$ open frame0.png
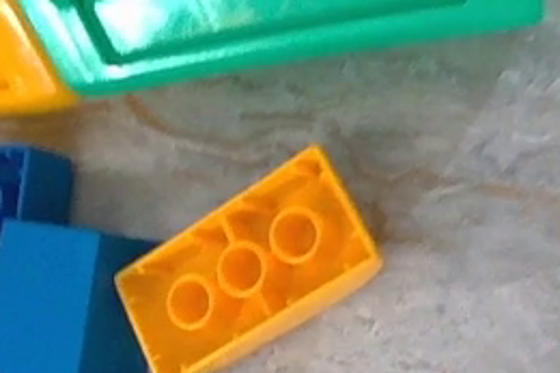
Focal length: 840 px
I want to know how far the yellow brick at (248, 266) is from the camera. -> 20.7 cm
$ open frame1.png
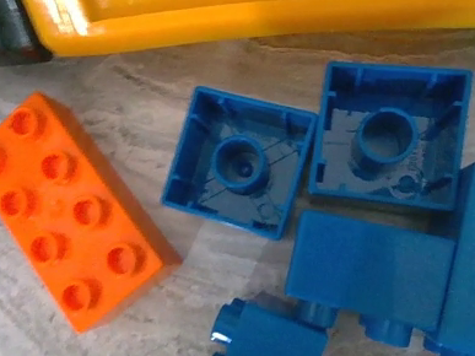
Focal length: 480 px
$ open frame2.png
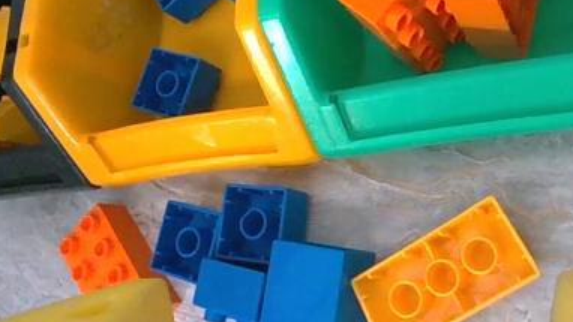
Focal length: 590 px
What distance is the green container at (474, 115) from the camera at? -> 20.8 cm
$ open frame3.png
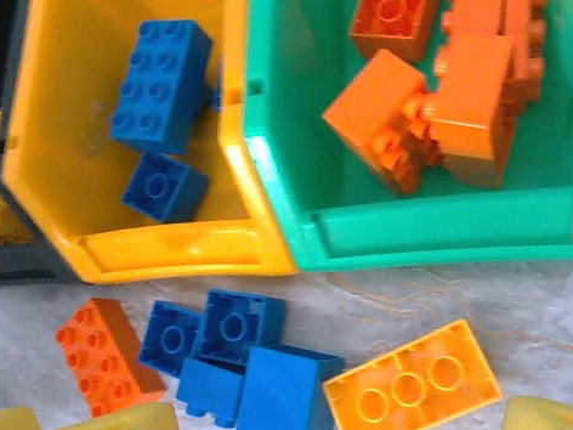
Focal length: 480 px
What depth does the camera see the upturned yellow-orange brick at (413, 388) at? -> 18.6 cm
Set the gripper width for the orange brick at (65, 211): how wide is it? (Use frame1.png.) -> 3.4 cm
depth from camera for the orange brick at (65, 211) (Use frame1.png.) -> 13.2 cm
